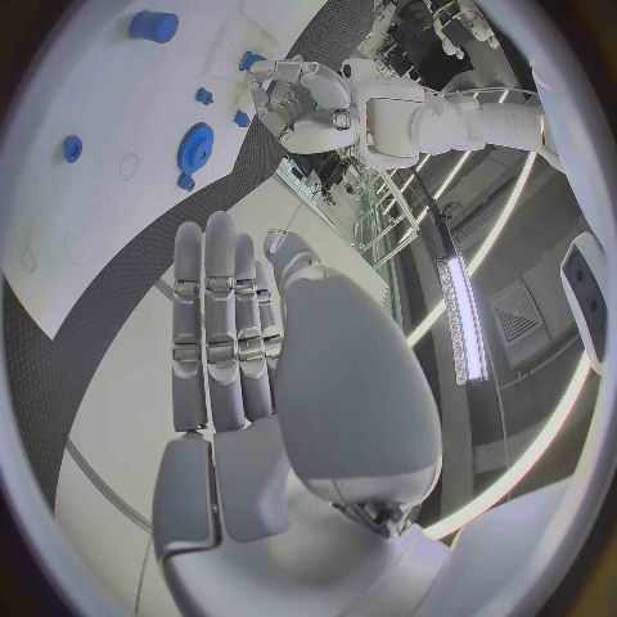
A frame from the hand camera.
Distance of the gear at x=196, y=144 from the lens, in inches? ~6.6 in
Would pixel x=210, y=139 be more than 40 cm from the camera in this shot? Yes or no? no
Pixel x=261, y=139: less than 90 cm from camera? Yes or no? yes
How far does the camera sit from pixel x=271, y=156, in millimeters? ~517 mm
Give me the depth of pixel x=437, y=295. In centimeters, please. ~204.3 cm
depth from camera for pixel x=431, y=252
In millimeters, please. ~2312 mm
